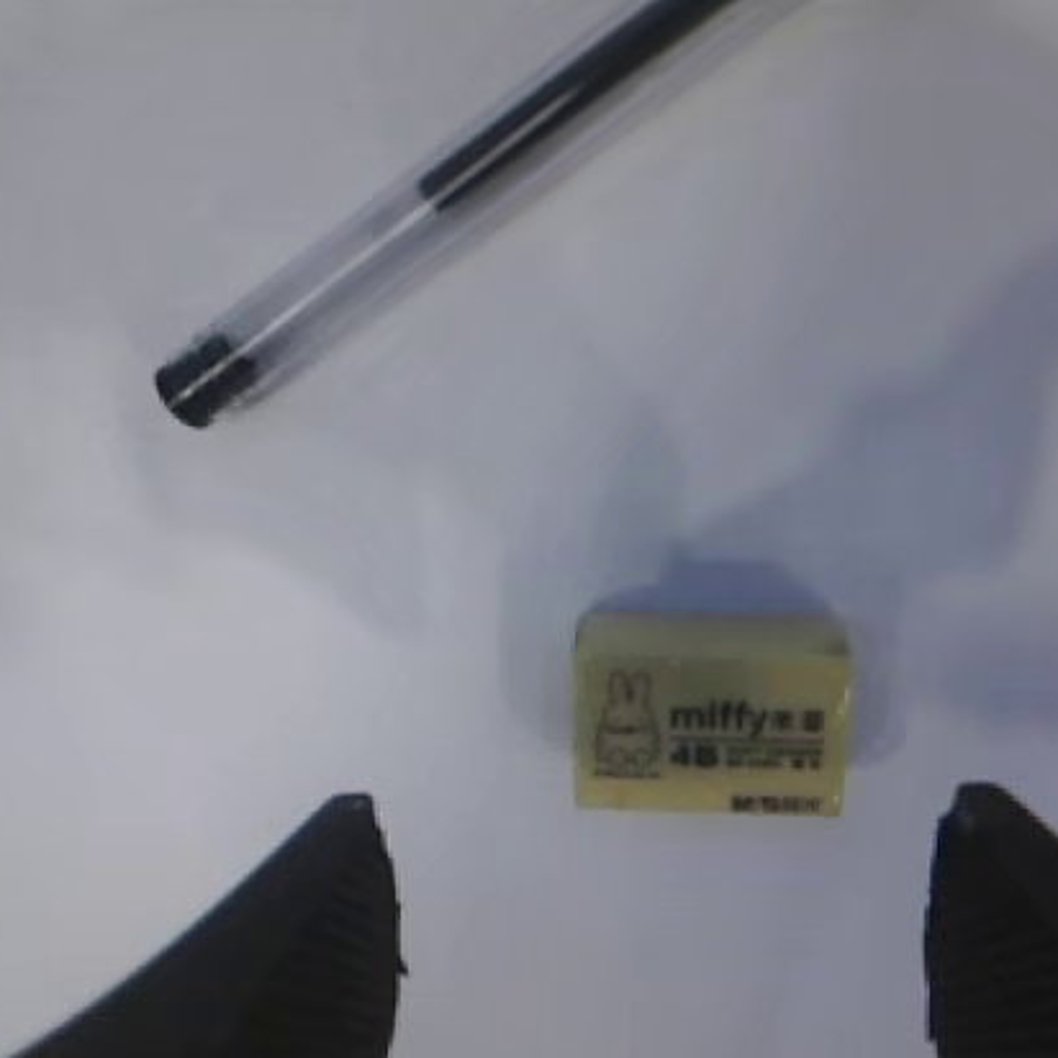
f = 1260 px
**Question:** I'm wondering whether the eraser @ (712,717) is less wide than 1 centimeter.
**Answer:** No.

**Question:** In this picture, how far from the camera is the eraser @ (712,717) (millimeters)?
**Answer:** Approximately 144 millimeters.

